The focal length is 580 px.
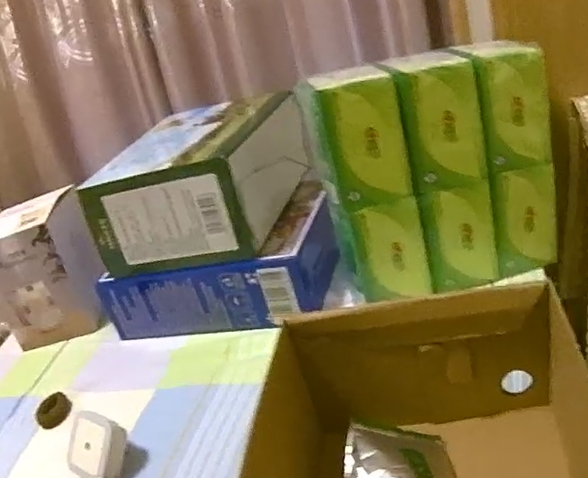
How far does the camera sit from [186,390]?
1.969 feet

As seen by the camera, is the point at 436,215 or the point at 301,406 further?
the point at 436,215

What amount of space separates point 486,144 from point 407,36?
889 millimetres

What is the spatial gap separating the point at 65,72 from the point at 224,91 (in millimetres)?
514

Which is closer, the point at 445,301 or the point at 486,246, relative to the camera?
the point at 445,301

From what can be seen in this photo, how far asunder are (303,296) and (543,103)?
32.7 cm

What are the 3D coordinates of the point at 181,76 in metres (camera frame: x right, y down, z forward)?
(-0.318, -0.456, 1.561)

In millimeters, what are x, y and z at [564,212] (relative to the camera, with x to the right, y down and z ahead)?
(321, -41, 650)

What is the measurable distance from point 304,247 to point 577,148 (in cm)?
33.0

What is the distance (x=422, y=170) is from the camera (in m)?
0.570

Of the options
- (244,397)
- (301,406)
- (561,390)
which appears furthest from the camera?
(244,397)

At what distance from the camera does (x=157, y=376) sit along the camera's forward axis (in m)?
0.637

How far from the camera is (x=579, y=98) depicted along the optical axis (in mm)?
610

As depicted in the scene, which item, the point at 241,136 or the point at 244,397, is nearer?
the point at 244,397

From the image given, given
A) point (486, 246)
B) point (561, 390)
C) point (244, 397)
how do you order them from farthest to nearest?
point (486, 246) > point (244, 397) > point (561, 390)

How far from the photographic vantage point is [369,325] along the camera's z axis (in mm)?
426

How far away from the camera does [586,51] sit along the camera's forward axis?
600 mm

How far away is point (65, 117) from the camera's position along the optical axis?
1719 mm

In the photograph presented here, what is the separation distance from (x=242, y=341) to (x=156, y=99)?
1.123 meters

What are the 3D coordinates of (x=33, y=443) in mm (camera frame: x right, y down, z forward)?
(-304, 213, 587)

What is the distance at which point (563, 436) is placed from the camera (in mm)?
395

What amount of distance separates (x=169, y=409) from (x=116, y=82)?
4.263 feet

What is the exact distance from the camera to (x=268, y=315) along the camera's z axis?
25.54 inches
